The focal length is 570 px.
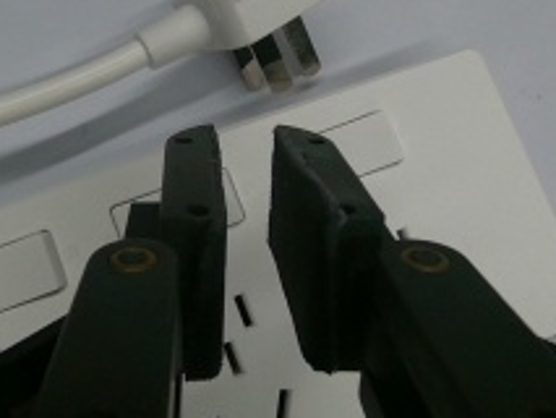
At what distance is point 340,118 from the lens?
145 mm

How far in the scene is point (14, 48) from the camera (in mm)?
151

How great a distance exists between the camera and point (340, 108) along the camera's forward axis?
14.5cm

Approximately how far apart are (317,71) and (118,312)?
11.7cm

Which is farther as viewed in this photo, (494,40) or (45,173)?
(494,40)

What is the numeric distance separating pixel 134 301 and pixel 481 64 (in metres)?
0.123

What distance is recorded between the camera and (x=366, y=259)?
0.079 metres

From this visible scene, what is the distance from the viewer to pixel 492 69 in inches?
7.23

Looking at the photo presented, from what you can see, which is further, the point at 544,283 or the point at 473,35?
the point at 473,35

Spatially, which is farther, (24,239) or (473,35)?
(473,35)

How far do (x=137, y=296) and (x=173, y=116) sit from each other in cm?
10.2

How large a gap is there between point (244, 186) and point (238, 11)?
0.137 feet

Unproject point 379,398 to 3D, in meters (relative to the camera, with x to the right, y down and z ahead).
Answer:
(0.013, 0.024, 0.077)

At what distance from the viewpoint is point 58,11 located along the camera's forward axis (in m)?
0.155

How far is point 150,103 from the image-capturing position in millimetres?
159

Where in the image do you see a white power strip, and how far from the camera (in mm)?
[460, 171], 148 mm

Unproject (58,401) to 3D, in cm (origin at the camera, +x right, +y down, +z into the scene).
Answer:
(-2.0, 1.8, 5.2)

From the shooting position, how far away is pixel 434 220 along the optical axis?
0.144 m
